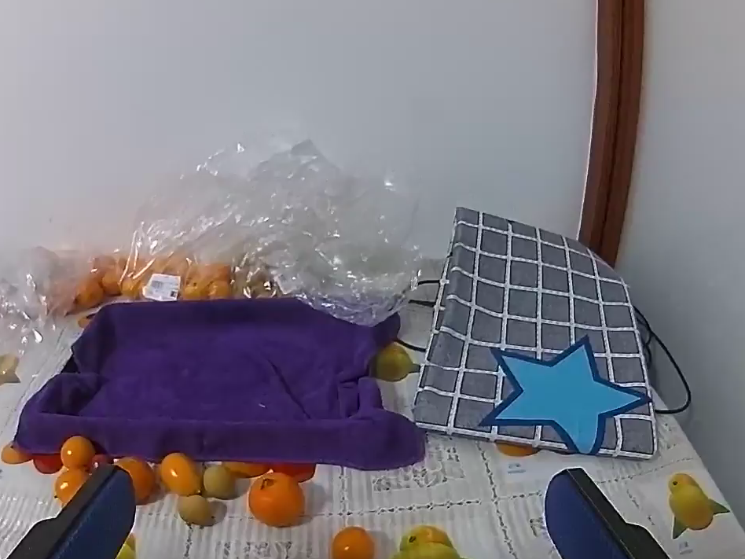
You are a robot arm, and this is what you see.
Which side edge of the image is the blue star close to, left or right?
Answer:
right
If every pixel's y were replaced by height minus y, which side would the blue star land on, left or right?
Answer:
right
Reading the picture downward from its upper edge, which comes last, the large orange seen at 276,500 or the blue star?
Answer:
the large orange
